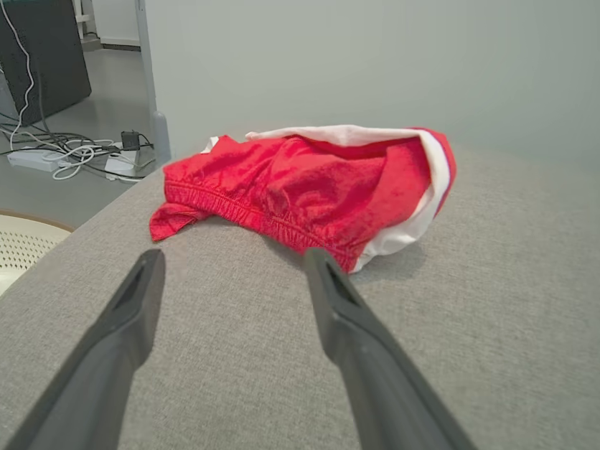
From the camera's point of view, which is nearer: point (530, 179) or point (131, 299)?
Point (131, 299).
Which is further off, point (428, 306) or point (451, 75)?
Point (451, 75).
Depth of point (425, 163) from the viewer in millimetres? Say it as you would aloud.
Two hundred nineteen millimetres.
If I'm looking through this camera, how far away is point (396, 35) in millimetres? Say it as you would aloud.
Six hundred seventeen millimetres.
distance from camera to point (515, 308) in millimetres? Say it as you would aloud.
Two hundred thirty-two millimetres.
